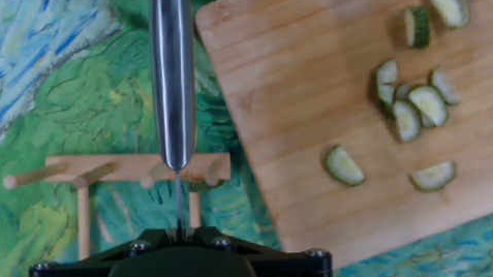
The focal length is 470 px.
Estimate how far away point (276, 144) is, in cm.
38.1
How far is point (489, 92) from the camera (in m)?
0.370
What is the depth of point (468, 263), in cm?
38.1
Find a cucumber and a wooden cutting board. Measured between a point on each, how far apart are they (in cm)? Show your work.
Cucumber: at (430, 179), depth ≈ 37.0 cm
Wooden cutting board: at (301, 34), depth ≈ 38.1 cm
Difference across the image ≈ 15.3 cm
Depth difference = 38.1 - 37.0 = 1.1 cm
Straight-line distance = √(difference across the image² + depth difference²) = √(15.3² + 1.1²) = 15.3 cm
